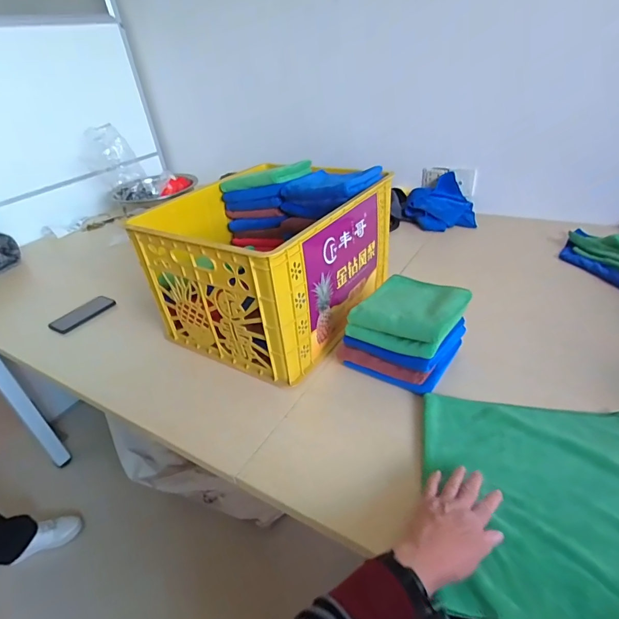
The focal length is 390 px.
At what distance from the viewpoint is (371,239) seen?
0.904 meters

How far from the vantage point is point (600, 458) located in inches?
22.43

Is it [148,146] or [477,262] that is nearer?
[477,262]

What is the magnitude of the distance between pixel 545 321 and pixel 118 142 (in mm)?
1636

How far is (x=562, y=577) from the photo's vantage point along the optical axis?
45.2cm

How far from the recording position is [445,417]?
64.1 centimetres

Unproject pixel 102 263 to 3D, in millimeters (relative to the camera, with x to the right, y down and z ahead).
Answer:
(-954, -210, 1821)

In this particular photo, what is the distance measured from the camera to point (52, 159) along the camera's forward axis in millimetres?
2262

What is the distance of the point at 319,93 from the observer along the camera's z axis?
6.651ft

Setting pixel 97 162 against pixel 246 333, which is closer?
pixel 246 333

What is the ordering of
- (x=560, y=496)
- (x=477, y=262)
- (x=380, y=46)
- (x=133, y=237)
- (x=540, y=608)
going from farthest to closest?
1. (x=380, y=46)
2. (x=477, y=262)
3. (x=133, y=237)
4. (x=560, y=496)
5. (x=540, y=608)

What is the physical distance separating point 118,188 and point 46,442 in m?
1.088

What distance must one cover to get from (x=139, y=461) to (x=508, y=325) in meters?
1.262

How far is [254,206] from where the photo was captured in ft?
3.184

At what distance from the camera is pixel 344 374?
0.768 metres

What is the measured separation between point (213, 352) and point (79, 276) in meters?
1.286

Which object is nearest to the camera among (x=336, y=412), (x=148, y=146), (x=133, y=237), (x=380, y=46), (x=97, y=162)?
(x=336, y=412)

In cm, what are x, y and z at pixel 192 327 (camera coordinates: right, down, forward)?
(-25.6, 4.1, 86.0)

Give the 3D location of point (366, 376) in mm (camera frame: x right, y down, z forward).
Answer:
(110, 130, 761)

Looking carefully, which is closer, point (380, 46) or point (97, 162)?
point (97, 162)

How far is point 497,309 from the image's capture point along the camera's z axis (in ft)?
3.797

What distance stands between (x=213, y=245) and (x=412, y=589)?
542 millimetres

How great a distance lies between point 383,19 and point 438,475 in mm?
1919
